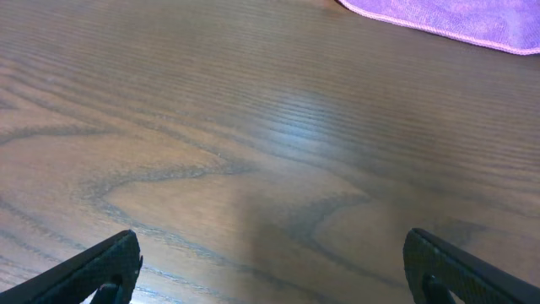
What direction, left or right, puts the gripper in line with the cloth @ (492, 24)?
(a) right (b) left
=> (a) right
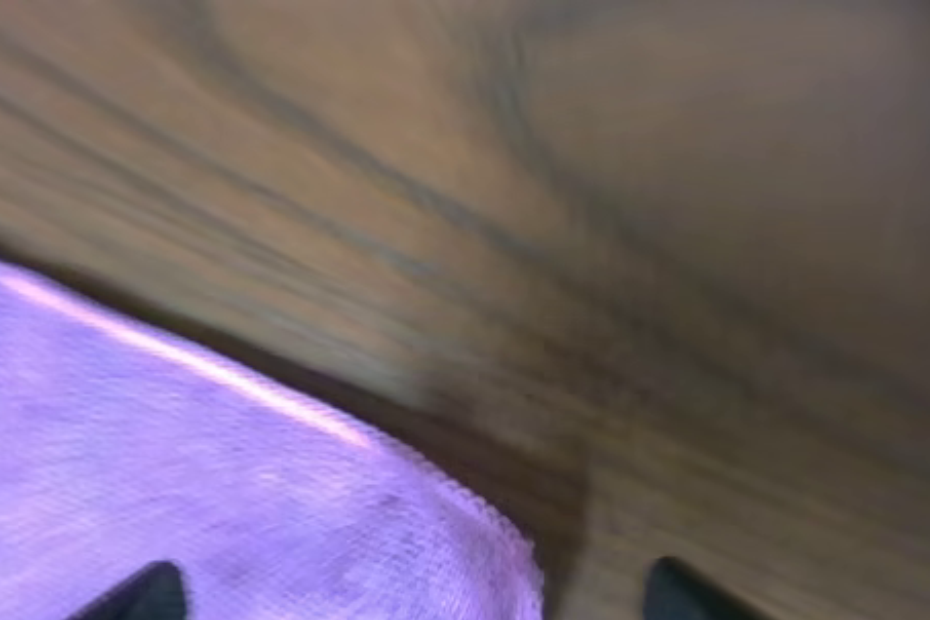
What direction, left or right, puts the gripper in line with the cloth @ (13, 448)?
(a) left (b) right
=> (a) left
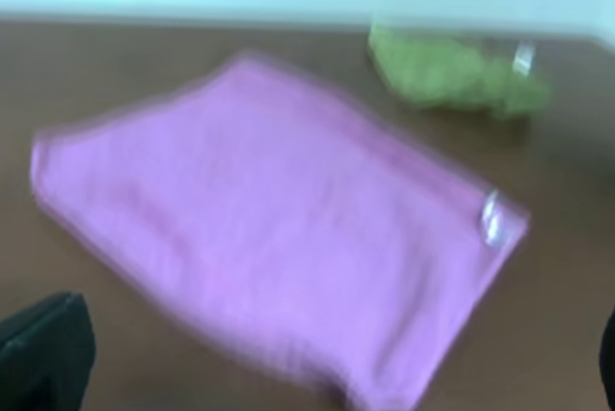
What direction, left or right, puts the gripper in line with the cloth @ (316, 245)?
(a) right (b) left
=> (b) left
